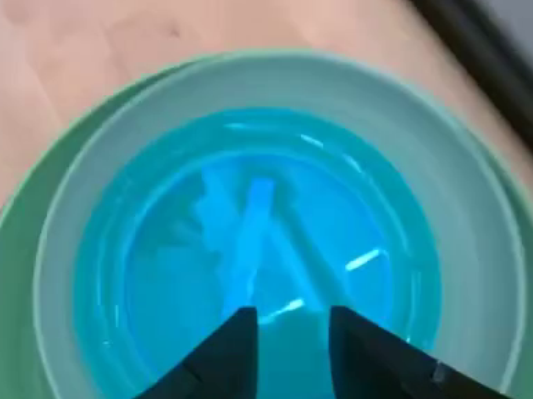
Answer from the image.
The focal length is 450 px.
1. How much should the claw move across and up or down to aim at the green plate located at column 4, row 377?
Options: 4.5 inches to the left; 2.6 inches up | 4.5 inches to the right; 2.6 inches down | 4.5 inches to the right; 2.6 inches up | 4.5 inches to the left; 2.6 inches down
4.5 inches to the left; 2.6 inches down
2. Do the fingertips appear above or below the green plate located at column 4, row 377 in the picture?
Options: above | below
above
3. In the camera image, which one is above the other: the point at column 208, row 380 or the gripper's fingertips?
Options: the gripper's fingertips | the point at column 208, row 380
the gripper's fingertips
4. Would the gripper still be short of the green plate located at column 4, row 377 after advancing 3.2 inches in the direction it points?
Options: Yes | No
No
